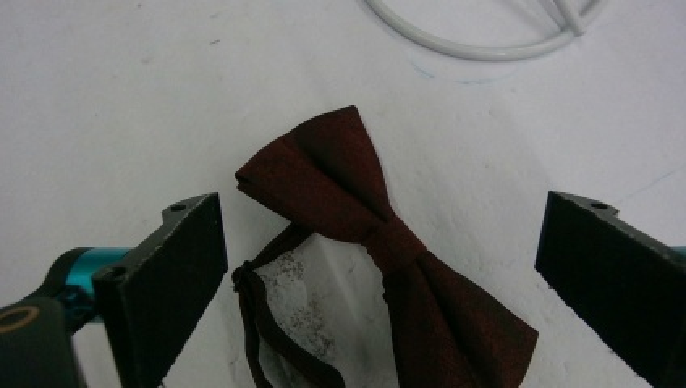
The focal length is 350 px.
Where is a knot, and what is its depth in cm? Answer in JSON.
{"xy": [392, 243], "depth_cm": 12.3}
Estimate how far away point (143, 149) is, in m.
0.152
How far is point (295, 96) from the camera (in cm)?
15.8
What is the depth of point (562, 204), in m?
0.085
